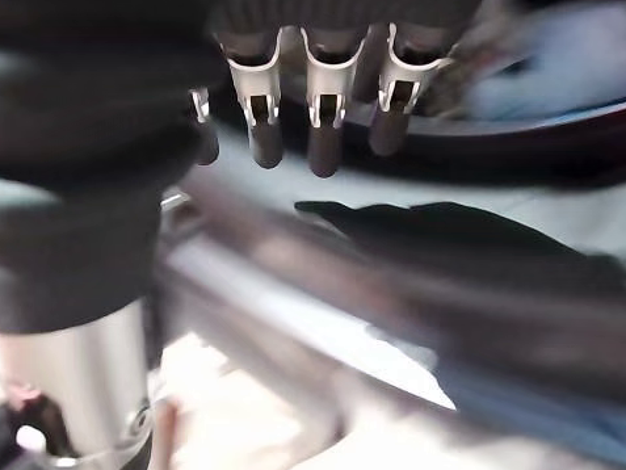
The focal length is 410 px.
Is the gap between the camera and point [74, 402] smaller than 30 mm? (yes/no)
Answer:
No
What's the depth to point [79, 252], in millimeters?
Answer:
59 mm or so.
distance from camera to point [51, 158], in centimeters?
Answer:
I'd estimate 4.9 cm.
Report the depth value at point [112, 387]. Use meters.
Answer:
Depth: 0.076 m.
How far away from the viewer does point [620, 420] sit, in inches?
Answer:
Maybe 6.4 in.
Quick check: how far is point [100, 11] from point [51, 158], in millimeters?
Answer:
approx 18 mm
